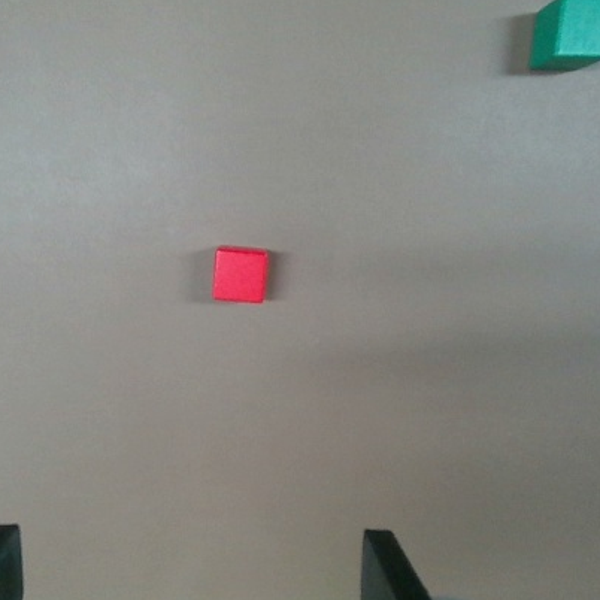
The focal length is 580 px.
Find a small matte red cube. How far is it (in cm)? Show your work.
Position in the image: (239, 266)
Endpoints: (238, 302), (242, 248)
Size in the image = √((242 − 238)² + (302 − 248)²) = 54 px
Physical size ≈ 5.2 cm
Depth = focal length × physical size ÷ size in the image = 580 × 5.2 ÷ 54 = 55.9 cm
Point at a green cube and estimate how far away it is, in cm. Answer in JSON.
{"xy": [573, 35], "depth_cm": 50.1}
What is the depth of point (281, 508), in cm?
67.4
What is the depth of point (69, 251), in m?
0.62
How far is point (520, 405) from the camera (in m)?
0.63
